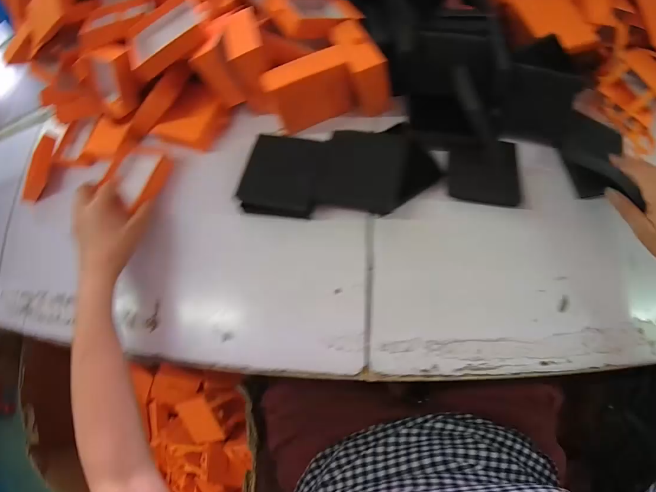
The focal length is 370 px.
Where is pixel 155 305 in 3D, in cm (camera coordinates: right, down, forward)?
(-20.8, 6.4, 39.4)

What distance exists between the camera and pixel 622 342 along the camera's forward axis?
300 mm

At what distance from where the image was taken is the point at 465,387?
455 mm

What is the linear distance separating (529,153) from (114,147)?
539 millimetres

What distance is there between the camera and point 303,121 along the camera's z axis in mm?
422

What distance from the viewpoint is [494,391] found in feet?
1.45

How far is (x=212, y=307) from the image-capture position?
38.7 centimetres

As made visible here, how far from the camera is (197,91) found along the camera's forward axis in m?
0.41

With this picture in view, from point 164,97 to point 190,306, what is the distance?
0.26 m

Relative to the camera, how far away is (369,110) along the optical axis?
416 mm

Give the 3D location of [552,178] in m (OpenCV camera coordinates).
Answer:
(0.255, -0.084, 0.360)

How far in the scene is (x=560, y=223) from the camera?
349mm

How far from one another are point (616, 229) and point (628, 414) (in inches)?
14.98

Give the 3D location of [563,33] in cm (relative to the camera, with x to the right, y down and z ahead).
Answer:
(27.2, -27.9, 32.8)

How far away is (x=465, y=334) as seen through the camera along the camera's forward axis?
1.092ft

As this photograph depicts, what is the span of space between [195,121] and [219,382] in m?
0.49
